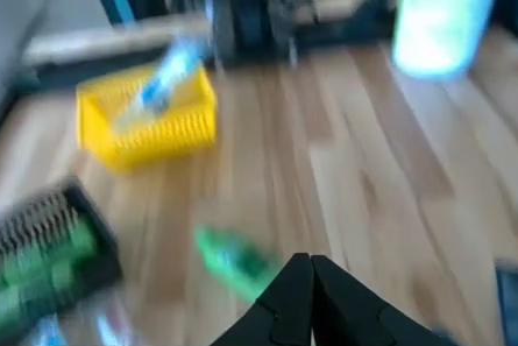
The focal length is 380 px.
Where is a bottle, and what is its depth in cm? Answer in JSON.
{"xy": [440, 25], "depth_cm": 43.7}
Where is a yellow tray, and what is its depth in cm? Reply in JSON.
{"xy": [184, 129], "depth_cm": 42.0}
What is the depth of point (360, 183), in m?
0.39
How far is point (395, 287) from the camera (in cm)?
31.4
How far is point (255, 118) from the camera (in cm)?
47.6
